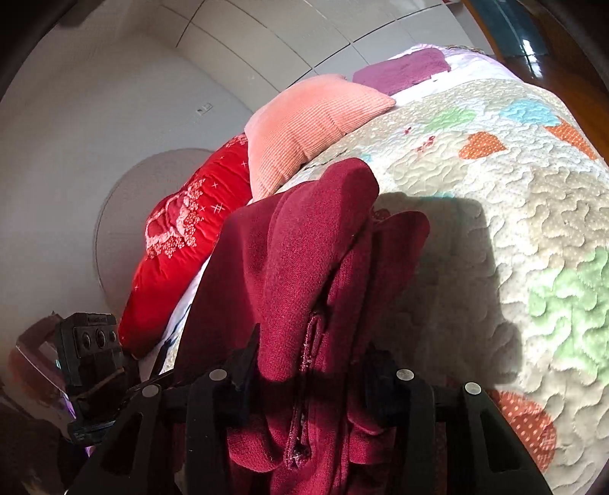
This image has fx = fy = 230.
From the camera's point of view, is the point at x=335, y=454 more than 20cm away? (Y/N)
N.
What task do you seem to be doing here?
I seem to be handling or folding a piece of clothing over a bed.
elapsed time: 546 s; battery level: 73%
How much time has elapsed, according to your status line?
The elapsed time is 546 s.
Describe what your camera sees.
A dark red piece of fabric is held up in front of a bed with a patterned quilt, a red embroidered pillow and a peach pillow, beside a pale wall.
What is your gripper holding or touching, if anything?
a dark red garment
